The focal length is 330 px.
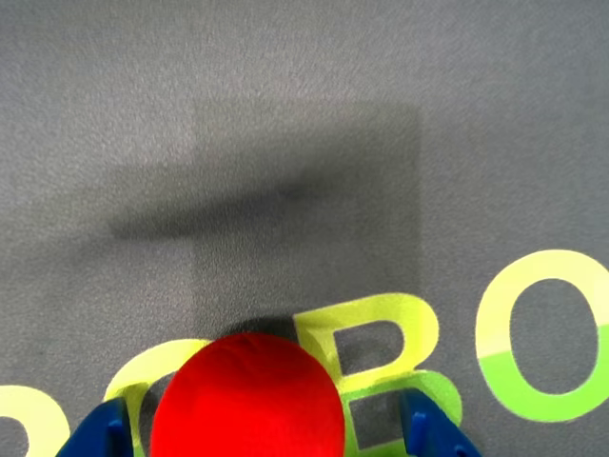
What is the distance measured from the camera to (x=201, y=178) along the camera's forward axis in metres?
0.099

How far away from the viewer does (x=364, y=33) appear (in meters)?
0.104

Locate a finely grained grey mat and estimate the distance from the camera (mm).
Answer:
[285, 114], 101 mm

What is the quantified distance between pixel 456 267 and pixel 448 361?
0.029 meters

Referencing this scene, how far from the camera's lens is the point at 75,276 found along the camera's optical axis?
0.314 feet

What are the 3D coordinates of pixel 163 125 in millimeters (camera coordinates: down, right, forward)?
(-32, -42, 99)

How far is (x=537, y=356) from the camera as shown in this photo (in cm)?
10.4

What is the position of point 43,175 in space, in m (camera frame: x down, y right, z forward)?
(-0.017, -0.076, 0.096)

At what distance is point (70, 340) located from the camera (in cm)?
9.5

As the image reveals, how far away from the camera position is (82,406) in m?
0.094

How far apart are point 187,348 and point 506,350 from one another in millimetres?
97

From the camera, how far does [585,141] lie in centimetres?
10.7

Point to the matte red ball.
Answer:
(247, 400)

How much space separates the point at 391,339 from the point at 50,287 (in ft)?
0.332

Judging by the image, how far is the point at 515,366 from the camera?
0.339 ft

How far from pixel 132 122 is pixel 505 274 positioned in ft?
0.404
